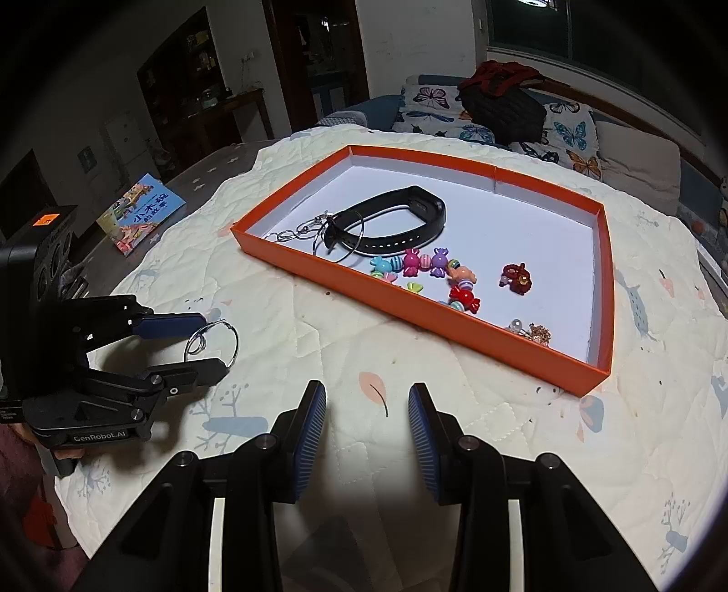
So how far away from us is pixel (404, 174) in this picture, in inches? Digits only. 11.4
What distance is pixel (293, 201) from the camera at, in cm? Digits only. 27.4
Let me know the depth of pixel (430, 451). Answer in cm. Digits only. 8.0
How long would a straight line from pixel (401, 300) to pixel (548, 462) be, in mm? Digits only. 112
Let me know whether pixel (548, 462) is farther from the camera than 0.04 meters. Yes
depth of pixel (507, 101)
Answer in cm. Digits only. 99.5
